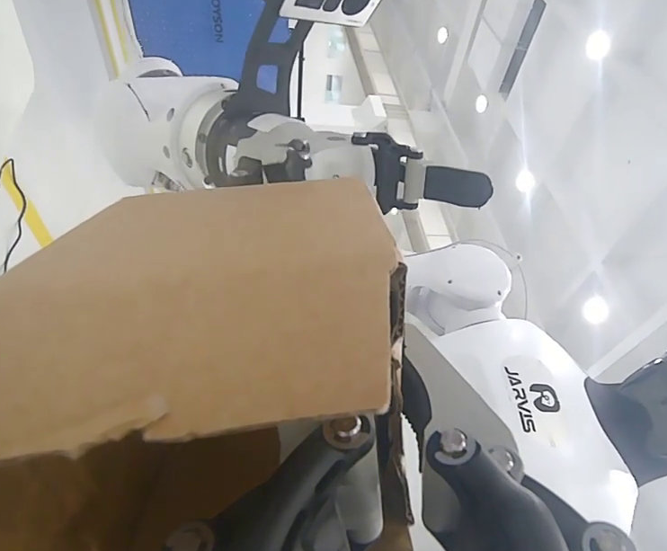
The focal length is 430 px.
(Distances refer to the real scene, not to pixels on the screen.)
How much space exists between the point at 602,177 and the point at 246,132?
17.402ft

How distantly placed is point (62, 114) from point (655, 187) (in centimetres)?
483.5

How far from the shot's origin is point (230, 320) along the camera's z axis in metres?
0.088

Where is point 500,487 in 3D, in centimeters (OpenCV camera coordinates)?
(3.0, 3.9, 7.2)

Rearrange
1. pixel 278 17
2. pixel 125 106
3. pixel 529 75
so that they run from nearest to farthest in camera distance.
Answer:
pixel 278 17
pixel 125 106
pixel 529 75

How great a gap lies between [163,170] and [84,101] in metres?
2.532

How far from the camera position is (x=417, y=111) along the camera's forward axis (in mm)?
7053

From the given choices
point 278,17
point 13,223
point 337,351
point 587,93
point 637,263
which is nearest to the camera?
point 337,351

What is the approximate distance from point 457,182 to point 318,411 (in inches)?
8.38

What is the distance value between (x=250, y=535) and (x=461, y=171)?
0.227 meters

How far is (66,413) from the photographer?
0.242 feet

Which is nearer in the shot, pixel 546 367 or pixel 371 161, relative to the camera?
pixel 371 161

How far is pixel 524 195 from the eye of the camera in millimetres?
5435

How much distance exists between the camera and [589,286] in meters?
4.562

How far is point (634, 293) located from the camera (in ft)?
13.583

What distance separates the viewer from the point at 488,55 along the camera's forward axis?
5886 millimetres

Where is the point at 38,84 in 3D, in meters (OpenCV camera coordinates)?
(-1.175, -0.757, 1.927)

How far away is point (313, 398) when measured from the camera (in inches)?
2.77

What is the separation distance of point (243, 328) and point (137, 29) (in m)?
3.364

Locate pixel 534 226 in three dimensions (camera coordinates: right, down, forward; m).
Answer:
(2.544, -0.639, 5.272)

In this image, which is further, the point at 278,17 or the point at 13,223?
the point at 13,223

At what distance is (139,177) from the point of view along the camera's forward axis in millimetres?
343

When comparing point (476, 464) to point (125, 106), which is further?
point (125, 106)
